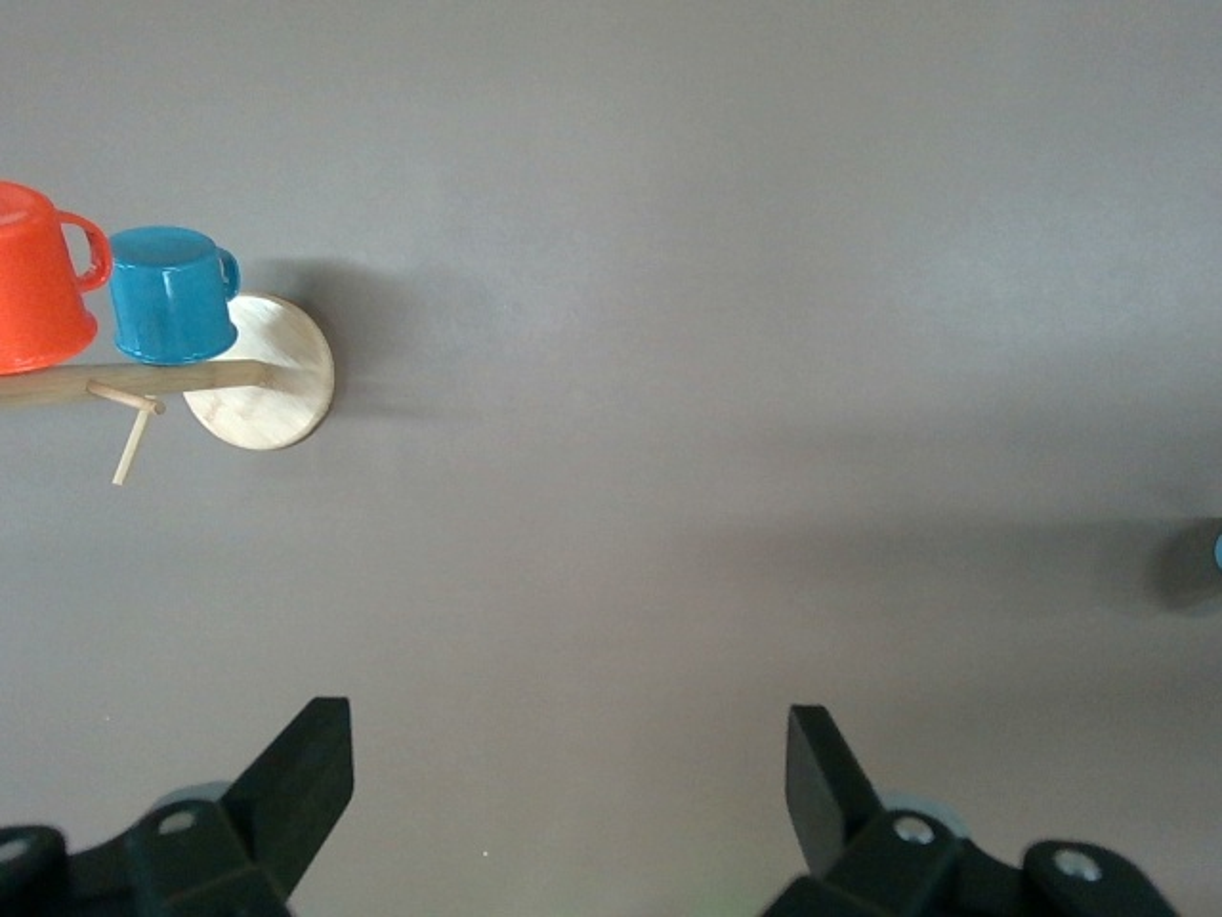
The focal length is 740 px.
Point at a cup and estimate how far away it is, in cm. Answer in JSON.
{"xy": [176, 281], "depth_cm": 45.0}
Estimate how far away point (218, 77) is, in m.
0.581
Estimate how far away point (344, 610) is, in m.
0.651
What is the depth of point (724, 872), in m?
0.678
